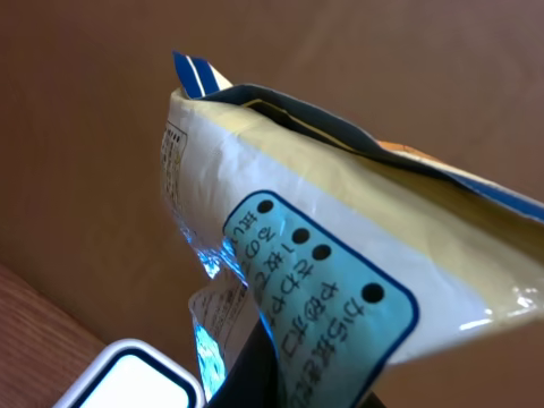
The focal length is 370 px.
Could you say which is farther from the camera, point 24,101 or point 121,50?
point 24,101

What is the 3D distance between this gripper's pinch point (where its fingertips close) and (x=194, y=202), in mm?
47

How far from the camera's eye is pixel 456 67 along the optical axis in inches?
9.71

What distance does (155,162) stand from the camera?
1.078ft

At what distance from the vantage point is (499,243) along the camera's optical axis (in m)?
0.070

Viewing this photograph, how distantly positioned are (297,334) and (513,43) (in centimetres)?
26.4

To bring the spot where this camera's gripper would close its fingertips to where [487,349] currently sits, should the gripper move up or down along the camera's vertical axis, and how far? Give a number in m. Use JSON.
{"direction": "down", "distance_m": 0.085}

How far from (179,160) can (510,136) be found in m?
0.240

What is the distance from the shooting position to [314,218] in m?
0.081

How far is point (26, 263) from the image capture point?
0.395m

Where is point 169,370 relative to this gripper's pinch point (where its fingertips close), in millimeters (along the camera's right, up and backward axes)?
(-85, -95, -197)

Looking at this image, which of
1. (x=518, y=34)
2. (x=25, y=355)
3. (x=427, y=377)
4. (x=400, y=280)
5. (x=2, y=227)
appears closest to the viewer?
(x=400, y=280)

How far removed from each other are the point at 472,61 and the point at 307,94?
0.117 m

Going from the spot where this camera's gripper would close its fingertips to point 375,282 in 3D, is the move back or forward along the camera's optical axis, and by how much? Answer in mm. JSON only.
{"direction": "back", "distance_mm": 27}

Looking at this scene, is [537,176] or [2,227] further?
[2,227]

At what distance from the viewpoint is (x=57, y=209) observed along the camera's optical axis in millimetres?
371

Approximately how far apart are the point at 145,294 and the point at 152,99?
0.184m

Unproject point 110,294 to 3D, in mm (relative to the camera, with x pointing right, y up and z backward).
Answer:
(-160, -90, -376)

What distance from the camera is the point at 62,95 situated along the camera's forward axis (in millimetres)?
341

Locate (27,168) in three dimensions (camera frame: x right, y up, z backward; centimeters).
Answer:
(-23.7, 3.5, -37.1)

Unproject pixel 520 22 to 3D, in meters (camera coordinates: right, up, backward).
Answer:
(0.164, 0.120, -0.230)

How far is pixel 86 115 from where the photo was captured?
339 mm

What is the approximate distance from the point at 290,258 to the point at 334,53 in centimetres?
22.7

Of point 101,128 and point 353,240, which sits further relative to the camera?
point 101,128

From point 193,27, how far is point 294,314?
0.281 metres

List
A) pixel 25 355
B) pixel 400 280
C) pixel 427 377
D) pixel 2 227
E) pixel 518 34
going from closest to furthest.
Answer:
pixel 400 280
pixel 518 34
pixel 427 377
pixel 25 355
pixel 2 227

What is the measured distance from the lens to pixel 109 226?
0.358 m
